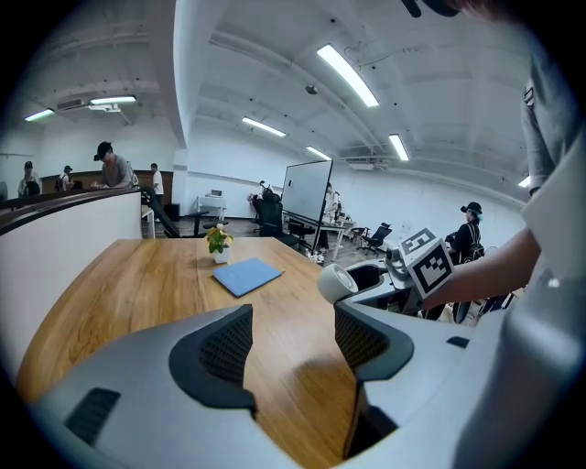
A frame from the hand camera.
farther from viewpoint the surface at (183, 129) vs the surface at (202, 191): the surface at (202, 191)
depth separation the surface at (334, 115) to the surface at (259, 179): 1.8 m
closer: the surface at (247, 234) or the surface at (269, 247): the surface at (269, 247)
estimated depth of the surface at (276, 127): 3.7 m
